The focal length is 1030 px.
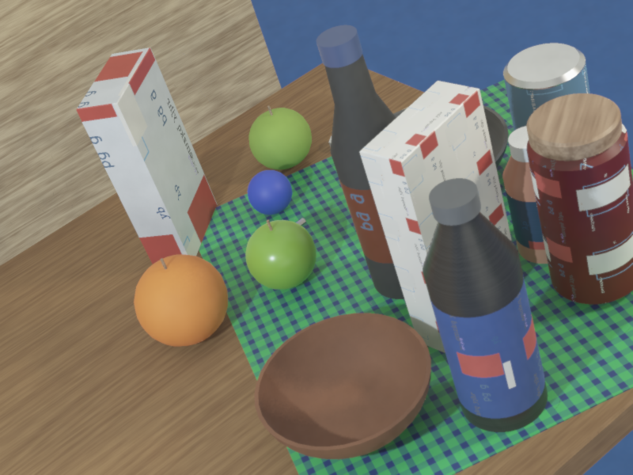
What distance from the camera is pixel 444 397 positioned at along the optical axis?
29.80 inches

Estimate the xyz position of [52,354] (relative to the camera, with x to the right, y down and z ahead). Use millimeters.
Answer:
(-236, 105, 926)

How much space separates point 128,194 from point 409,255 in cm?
30.5

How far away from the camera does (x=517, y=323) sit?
2.181ft

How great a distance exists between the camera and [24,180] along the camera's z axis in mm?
1251

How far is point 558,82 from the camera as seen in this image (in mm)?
817

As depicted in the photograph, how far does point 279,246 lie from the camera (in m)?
0.87

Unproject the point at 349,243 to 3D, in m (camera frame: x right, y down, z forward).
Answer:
(0.029, 0.005, 0.929)

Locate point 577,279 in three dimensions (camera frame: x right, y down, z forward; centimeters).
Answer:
(19.4, 3.1, 76.9)

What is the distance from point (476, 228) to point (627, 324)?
0.20 meters

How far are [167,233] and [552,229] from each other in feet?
1.20

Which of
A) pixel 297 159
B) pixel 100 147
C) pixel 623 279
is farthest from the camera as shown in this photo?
pixel 297 159

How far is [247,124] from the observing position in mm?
1145

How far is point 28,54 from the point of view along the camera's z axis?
119.5 centimetres

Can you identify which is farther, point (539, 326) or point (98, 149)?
point (98, 149)

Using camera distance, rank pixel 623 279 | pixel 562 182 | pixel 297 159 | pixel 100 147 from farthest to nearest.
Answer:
pixel 297 159
pixel 100 147
pixel 623 279
pixel 562 182

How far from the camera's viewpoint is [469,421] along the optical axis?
28.84 inches

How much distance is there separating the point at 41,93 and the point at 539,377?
75.1cm

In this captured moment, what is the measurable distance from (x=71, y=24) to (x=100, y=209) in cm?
25.7

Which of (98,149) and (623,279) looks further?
(98,149)

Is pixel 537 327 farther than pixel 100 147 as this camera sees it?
No

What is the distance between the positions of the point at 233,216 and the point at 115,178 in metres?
0.14

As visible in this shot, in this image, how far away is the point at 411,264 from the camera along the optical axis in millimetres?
744
